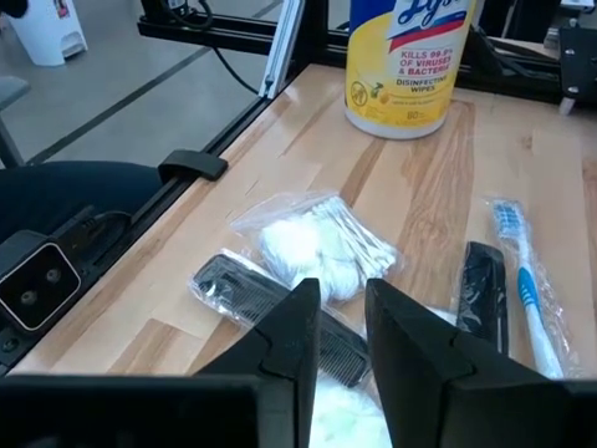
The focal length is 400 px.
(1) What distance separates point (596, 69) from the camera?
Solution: 448 millimetres
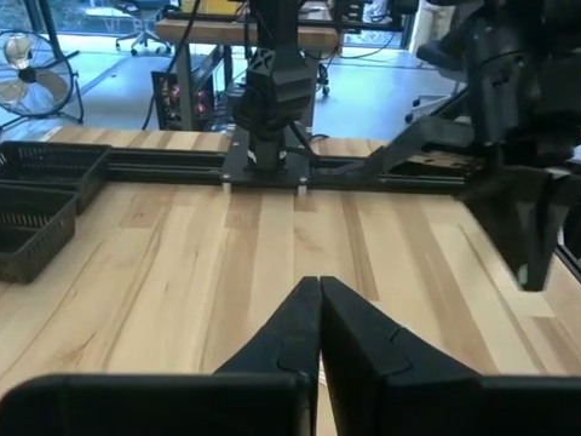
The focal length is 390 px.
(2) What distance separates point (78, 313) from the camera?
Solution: 370 millimetres
